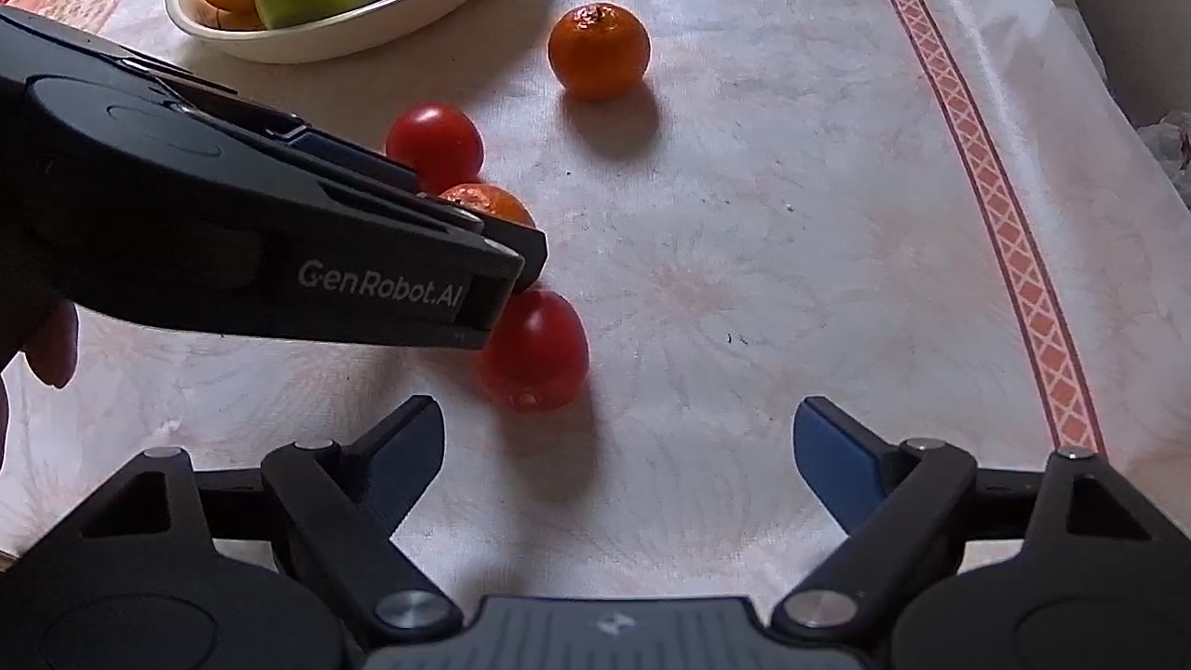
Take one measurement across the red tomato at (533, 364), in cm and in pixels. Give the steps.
True size ≈ 3.1 cm
Edges: (511, 407), (567, 302)
Size in pixels = √((567 − 511)² + (407 − 302)²) = 119 px
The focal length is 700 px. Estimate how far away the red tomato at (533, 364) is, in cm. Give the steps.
Distance from the camera = focal length × true size / size in pixels = 700 × 3.1 / 119 = 18.2 cm
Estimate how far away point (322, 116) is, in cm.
26.0
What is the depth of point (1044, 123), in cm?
21.7
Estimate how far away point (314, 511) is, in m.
0.073
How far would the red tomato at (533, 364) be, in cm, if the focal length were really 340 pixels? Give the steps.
Distance from the camera = focal length × true size / size in pixels = 340 × 3.1 / 119 = 8.9 cm
